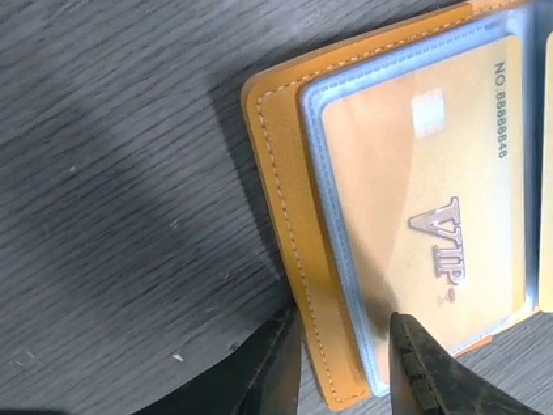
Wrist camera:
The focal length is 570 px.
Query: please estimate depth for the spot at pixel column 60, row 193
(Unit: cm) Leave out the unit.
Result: 12
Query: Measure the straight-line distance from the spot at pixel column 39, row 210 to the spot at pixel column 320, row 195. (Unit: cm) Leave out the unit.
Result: 6
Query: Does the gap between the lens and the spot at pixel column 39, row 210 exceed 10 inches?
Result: nope
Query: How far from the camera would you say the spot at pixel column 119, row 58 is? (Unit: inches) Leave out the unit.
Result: 4
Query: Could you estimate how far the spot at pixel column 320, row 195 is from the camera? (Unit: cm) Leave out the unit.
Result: 13
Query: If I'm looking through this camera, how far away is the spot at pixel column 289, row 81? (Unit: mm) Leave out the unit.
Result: 118
